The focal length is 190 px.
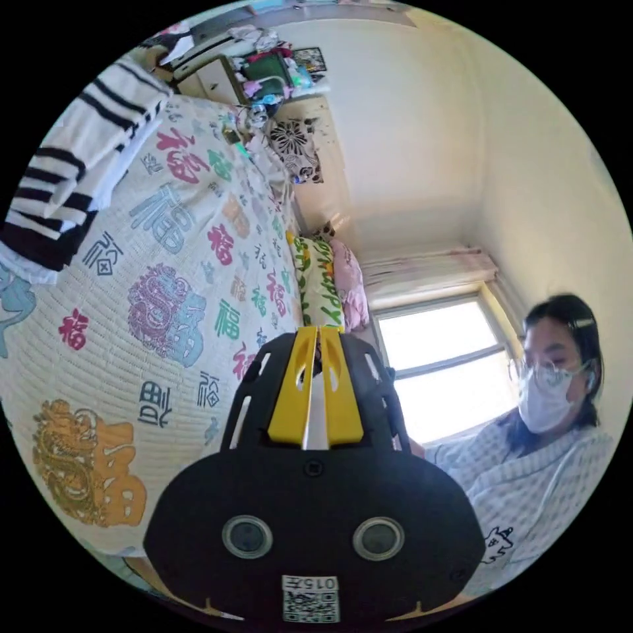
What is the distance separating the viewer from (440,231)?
75.11 inches

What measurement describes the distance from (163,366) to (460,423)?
1.906m

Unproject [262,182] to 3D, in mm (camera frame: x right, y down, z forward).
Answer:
(-318, -777, 820)

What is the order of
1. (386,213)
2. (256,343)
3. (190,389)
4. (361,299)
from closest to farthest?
(190,389) → (256,343) → (361,299) → (386,213)

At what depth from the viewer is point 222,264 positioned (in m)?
0.420

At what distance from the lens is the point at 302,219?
1.636 meters

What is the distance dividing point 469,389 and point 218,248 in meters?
2.040

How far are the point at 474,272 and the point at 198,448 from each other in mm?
2530

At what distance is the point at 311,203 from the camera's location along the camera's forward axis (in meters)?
1.557

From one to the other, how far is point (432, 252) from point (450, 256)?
0.767 ft

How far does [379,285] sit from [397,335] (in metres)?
0.537

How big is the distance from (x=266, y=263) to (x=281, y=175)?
0.709 m

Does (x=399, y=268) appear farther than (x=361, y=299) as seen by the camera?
Yes

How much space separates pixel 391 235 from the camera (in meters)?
1.968

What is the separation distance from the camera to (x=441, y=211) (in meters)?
1.698

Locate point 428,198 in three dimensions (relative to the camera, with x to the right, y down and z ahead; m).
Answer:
(1.226, -1.399, 1.591)

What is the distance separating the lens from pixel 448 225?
6.015 ft

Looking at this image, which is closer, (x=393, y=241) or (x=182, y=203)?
(x=182, y=203)

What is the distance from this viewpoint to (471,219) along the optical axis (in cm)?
172.0

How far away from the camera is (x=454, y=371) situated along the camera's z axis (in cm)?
144.4

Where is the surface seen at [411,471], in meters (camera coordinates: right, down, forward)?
(0.028, 0.046, 0.043)

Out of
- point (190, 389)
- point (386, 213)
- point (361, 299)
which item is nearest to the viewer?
point (190, 389)

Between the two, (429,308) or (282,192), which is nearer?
(282,192)
